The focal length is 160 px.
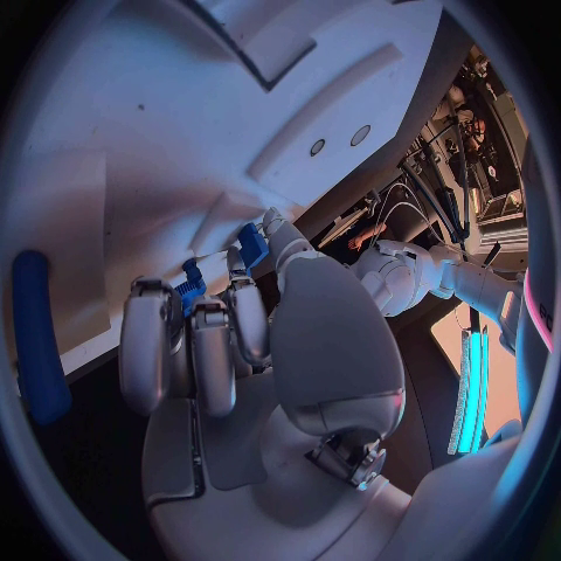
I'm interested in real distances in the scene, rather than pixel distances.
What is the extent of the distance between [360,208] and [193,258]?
4.935ft

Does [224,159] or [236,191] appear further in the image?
[236,191]

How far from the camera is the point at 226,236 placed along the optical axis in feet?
0.396

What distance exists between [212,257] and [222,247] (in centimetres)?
3.1

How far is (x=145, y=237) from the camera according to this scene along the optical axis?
2.67 inches

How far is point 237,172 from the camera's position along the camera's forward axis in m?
0.081

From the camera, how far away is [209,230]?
10.0cm

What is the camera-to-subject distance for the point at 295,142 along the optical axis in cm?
7.4

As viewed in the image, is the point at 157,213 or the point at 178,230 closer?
the point at 157,213

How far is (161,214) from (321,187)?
0.504 feet

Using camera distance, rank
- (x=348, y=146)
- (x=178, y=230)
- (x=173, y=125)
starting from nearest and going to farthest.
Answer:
(x=173, y=125)
(x=178, y=230)
(x=348, y=146)

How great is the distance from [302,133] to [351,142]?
0.208 feet

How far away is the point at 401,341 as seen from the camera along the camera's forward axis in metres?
1.879

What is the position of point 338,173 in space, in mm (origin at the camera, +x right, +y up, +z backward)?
(68, 94, -151)

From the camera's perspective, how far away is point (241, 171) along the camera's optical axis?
0.269 ft

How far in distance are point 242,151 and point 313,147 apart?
0.155 ft

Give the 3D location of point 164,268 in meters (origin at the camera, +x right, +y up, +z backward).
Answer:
(-0.088, 0.008, -0.105)

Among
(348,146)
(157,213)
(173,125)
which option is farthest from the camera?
(348,146)

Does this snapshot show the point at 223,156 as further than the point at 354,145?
No

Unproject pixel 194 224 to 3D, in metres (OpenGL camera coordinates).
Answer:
(-0.054, 0.029, -0.094)

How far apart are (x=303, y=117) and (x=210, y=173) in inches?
2.11

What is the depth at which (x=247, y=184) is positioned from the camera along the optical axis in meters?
0.095

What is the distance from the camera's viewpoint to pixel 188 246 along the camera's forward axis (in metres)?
0.109
